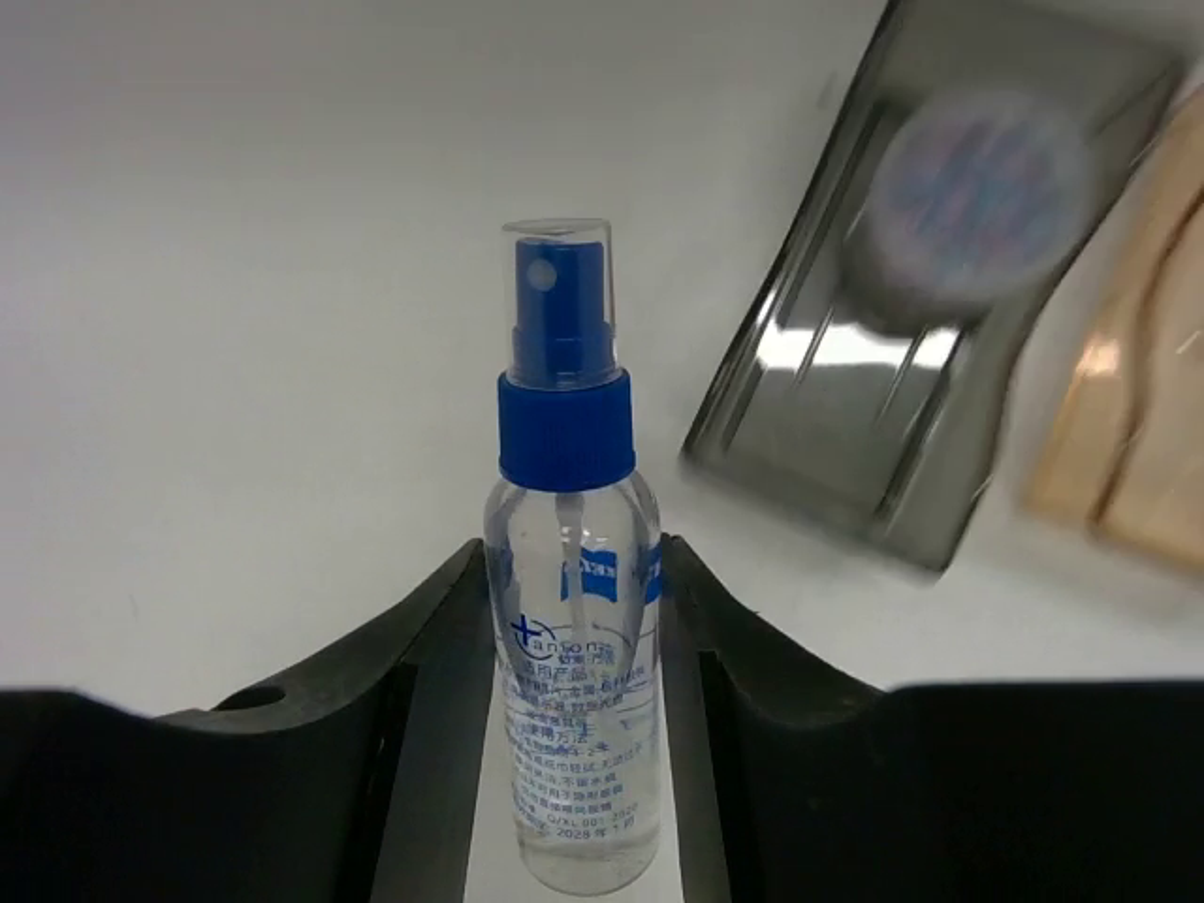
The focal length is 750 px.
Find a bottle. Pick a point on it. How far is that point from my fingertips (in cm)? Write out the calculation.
Where the fingertips would meet: at (579, 553), depth ≈ 14.9 cm
Bottle: at (570, 512), depth ≈ 12.6 cm
Forward = object depth - fingertip depth = 12.6 - 14.9 = -2.3 cm
Right of the fingertips ≈ -0.1 cm
Down from the fingertips ≈ -1.0 cm
Total distance = sqrt(forward^2 + right^2 + down^2) = sqrt((-2.3)^2 + (-0.1)^2 + (-1.0)^2) = 2.5 cm
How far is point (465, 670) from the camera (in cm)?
10.8
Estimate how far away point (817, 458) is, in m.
0.24
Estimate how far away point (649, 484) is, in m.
0.29
